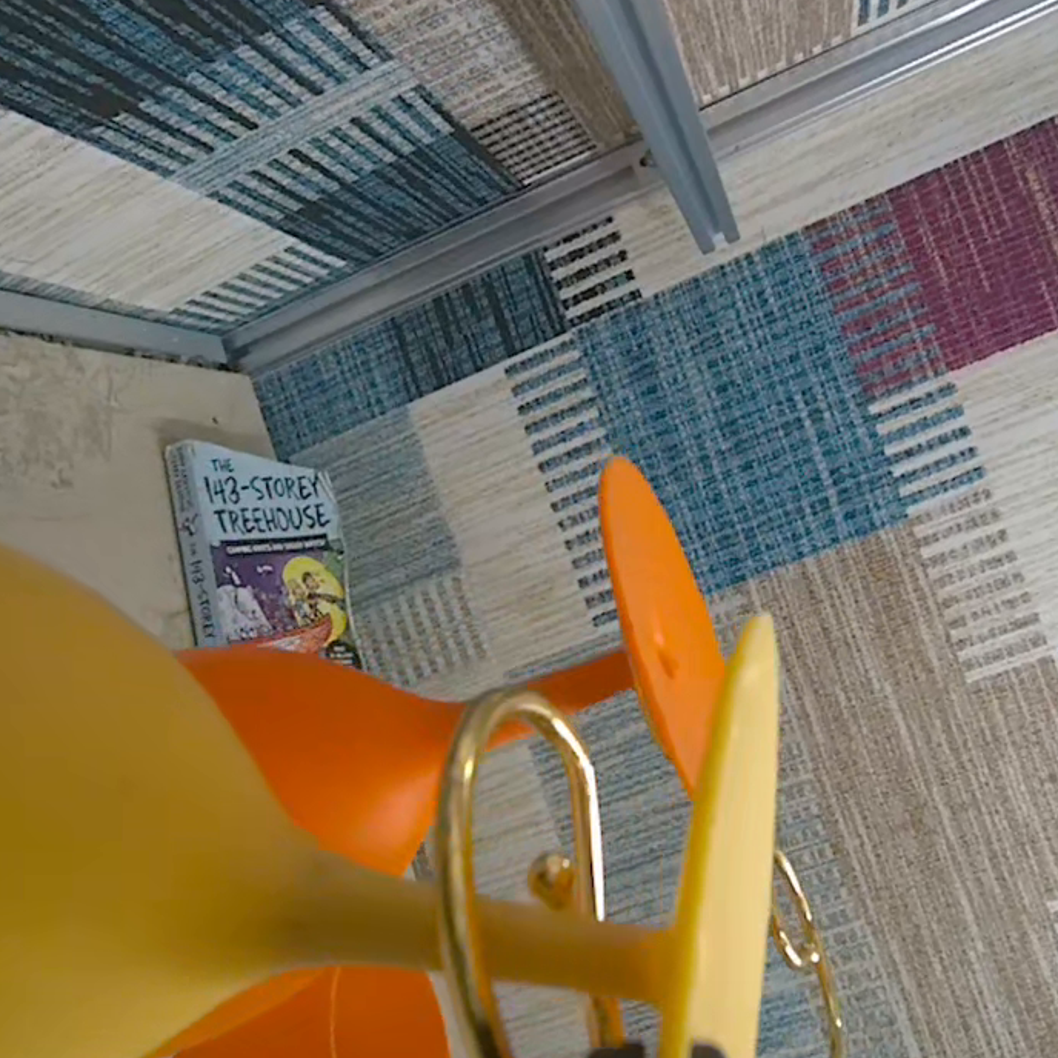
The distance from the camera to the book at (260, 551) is 67.4 cm.
